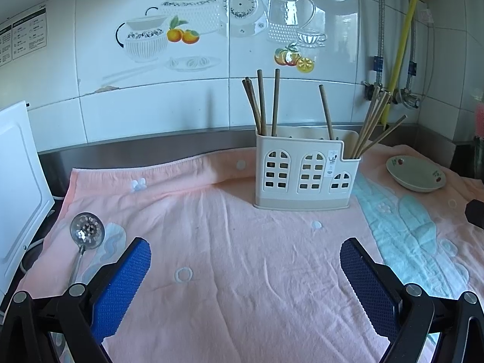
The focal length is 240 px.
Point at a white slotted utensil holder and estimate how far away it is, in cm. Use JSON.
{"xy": [306, 175], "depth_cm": 40.1}
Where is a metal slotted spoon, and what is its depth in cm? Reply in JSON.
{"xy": [86, 232], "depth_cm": 31.6}
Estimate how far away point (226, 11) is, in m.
0.393
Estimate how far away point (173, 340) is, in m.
0.207
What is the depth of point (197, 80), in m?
0.450
